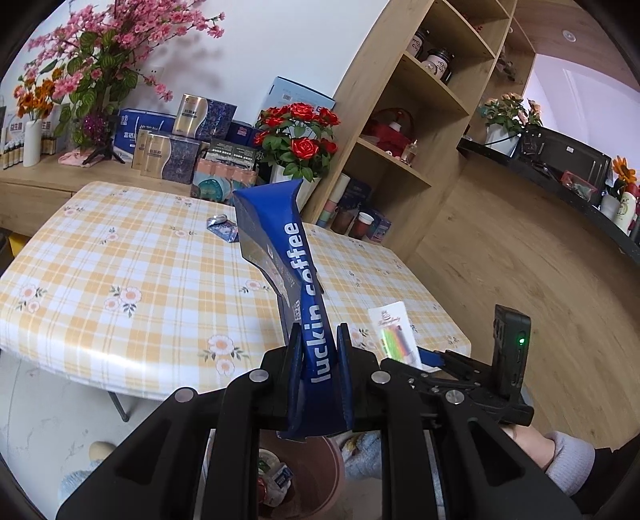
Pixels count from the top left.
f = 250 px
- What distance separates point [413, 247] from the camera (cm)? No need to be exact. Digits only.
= 109
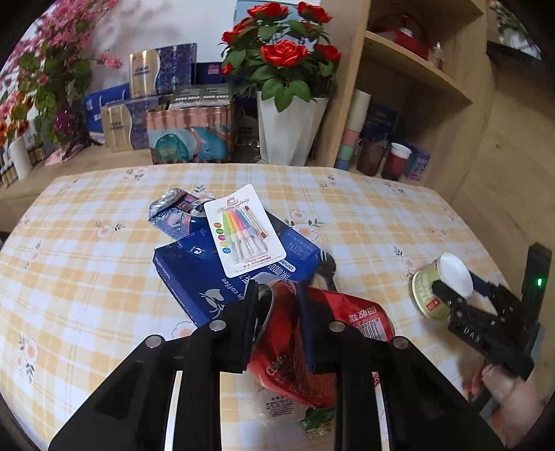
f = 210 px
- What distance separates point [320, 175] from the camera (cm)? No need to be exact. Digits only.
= 45
